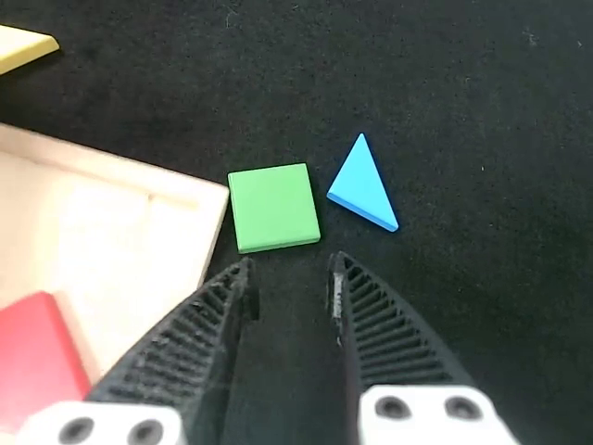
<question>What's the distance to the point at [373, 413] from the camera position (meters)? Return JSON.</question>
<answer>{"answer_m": 0.077}</answer>
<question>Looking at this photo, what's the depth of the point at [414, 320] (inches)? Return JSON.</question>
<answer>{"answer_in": 4.2}</answer>
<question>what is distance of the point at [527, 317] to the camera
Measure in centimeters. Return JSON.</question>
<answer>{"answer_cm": 18.1}</answer>
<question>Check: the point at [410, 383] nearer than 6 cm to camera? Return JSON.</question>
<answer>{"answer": false}</answer>
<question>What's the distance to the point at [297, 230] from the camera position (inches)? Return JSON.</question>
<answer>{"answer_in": 7.0}</answer>
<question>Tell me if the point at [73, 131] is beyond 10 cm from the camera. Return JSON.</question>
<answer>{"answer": true}</answer>
